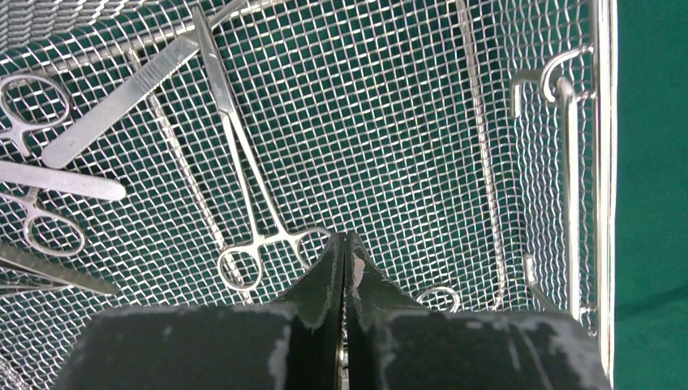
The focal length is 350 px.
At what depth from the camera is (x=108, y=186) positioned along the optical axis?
0.568ft

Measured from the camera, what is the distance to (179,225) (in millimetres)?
185

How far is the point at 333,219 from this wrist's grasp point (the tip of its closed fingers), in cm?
4.3

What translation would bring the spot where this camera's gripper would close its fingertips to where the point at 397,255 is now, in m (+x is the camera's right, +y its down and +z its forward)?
(0.030, 0.016, 0.056)

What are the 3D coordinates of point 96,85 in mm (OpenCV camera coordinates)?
(-116, -51, 159)

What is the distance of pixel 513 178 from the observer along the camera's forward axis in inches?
7.44

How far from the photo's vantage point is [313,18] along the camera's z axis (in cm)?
15.5

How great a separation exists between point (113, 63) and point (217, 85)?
4.7 cm

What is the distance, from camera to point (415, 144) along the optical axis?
0.594 ft

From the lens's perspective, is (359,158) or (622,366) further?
(622,366)

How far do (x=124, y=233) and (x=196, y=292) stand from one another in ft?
0.168

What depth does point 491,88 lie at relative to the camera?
17.2cm

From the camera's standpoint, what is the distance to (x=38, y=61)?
0.152 meters

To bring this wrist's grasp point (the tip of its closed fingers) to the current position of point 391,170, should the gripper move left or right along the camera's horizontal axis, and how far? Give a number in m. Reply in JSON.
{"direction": "right", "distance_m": 0.024}

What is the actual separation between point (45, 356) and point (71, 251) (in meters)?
0.086

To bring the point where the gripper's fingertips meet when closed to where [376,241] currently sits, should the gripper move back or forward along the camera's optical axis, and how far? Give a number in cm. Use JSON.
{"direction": "forward", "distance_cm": 5.1}

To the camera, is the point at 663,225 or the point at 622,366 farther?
the point at 622,366

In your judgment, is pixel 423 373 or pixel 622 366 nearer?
pixel 423 373

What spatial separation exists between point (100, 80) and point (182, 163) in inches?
1.98

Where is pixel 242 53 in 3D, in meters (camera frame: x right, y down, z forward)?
(-0.048, -0.065, 0.158)

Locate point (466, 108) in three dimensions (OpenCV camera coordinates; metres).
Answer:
(0.058, -0.044, 0.175)

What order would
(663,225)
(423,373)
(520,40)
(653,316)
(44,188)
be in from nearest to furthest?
(423,373) → (520,40) → (44,188) → (663,225) → (653,316)

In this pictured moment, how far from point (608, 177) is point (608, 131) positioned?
0.056 ft

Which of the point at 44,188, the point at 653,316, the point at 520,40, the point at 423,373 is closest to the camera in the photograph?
the point at 423,373

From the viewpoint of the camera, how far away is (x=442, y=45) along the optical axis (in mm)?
163

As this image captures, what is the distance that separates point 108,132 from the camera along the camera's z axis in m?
0.167

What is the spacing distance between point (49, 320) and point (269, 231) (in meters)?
0.143
